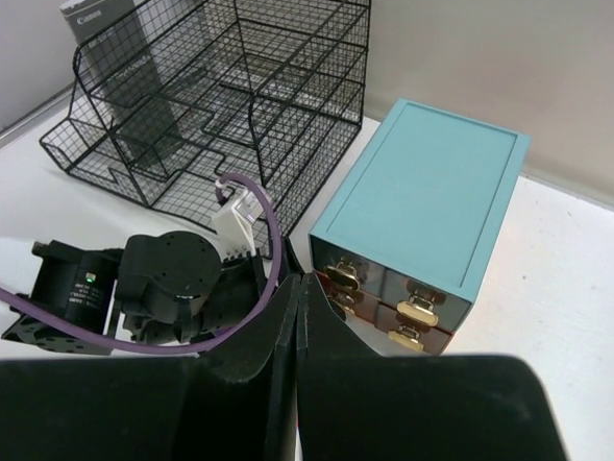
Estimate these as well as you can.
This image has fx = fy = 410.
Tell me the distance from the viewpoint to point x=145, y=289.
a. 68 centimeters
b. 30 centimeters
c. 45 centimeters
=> b. 30 centimeters
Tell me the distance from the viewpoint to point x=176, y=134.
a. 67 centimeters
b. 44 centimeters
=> a. 67 centimeters
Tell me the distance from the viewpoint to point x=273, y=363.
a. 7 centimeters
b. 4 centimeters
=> a. 7 centimeters
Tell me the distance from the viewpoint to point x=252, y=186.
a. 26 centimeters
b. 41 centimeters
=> b. 41 centimeters
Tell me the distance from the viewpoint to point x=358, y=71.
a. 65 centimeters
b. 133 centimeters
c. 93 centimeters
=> a. 65 centimeters
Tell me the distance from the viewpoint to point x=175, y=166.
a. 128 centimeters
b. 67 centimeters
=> b. 67 centimeters
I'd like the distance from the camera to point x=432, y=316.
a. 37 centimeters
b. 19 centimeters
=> a. 37 centimeters
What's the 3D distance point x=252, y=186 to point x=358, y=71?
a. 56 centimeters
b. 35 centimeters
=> b. 35 centimeters
